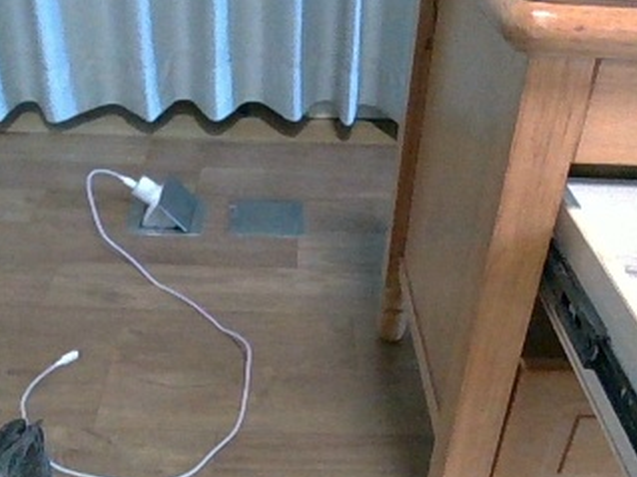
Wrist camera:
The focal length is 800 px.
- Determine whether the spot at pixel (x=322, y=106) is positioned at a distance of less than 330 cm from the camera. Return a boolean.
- True
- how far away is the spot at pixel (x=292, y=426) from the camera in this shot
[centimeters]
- Approximately 87 cm
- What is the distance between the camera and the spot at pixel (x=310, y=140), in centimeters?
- Approximately 157 cm
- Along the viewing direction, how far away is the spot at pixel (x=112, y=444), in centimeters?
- Approximately 83 cm
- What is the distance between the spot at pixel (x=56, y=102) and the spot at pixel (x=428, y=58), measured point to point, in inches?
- Approximately 38 in
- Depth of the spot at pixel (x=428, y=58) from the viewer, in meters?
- Approximately 0.77 m
